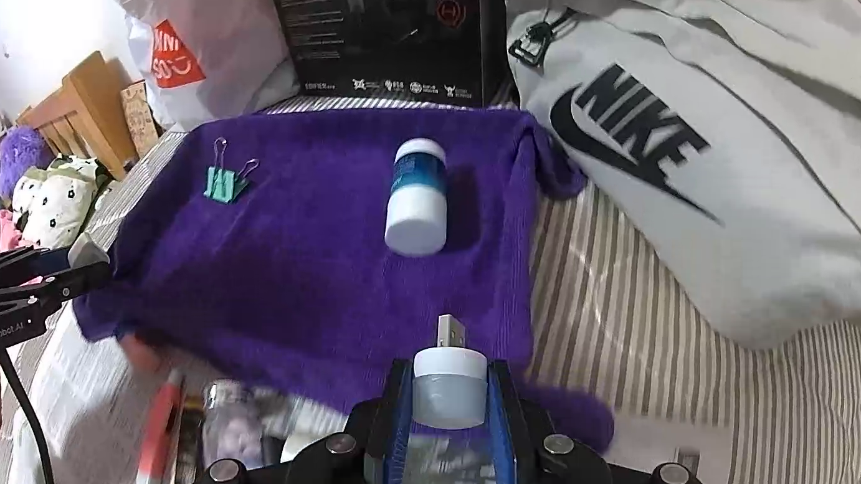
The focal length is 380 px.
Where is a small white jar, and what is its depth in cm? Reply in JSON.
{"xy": [418, 208], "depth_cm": 21.3}
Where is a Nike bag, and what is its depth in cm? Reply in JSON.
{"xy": [716, 84], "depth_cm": 14.2}
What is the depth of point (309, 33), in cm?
30.8
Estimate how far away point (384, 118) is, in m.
0.283
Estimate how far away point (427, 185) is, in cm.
22.4
